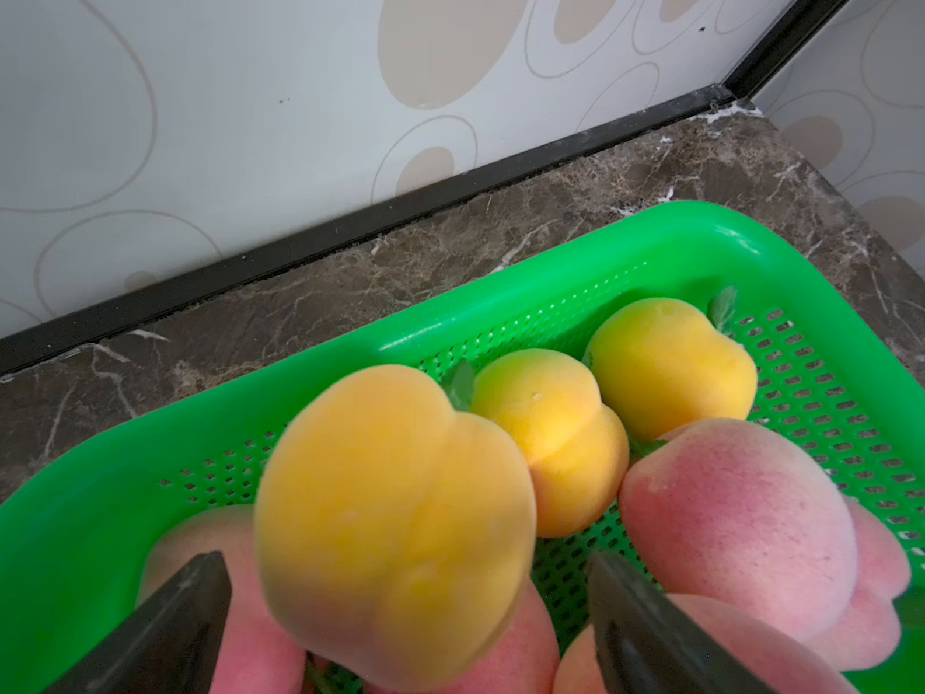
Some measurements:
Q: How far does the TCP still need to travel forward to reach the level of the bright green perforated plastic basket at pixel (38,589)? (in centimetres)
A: roughly 1.2 cm
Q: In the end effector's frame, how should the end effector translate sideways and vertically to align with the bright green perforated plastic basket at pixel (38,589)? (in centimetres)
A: 11.0 cm left, 2.5 cm down
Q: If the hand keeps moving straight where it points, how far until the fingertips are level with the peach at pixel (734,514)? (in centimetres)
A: roughly 3.3 cm
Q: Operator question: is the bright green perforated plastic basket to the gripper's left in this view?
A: yes
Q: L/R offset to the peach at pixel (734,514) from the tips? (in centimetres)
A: 11.2 cm right
